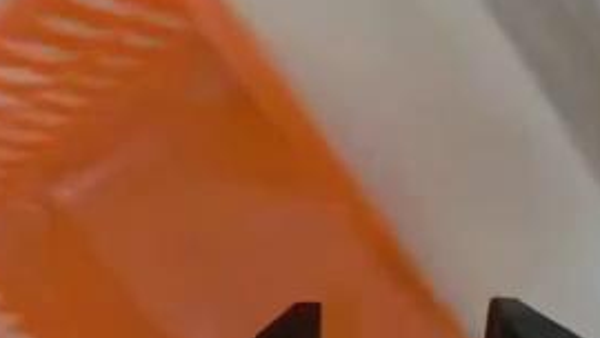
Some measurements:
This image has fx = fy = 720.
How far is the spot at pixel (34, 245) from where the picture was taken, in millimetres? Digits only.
179

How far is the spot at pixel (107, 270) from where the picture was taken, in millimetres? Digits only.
182

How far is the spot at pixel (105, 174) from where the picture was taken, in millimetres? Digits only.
174

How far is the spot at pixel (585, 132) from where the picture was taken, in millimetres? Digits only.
158

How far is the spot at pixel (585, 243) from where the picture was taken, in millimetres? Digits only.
164

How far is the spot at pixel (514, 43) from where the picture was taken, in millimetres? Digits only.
156

